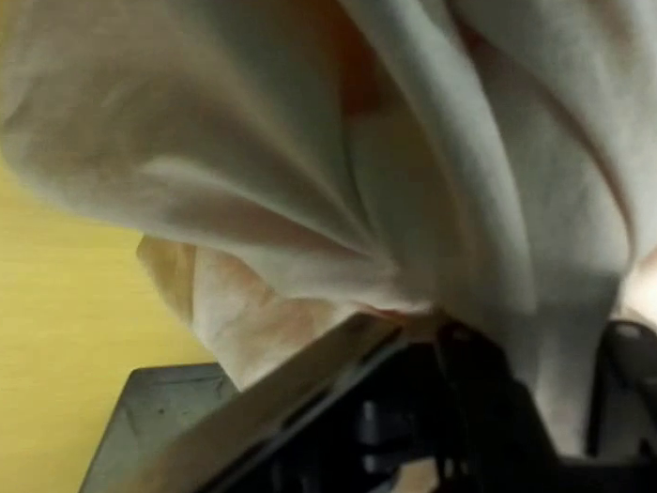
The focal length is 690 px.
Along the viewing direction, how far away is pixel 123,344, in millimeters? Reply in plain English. Pixel 123,344 sits 509 millimeters from the camera.
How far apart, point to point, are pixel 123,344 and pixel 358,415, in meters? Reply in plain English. Between pixel 123,344 and pixel 358,415, the distance is 0.421 meters.
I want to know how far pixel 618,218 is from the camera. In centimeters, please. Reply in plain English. Relative to the camera, pixel 618,218 sits at a depth of 13.3 centimeters.
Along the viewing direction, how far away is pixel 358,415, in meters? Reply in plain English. Pixel 358,415 appears at a camera distance of 0.117 meters.
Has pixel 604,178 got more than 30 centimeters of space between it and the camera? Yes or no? no
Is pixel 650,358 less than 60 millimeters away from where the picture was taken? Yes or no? no
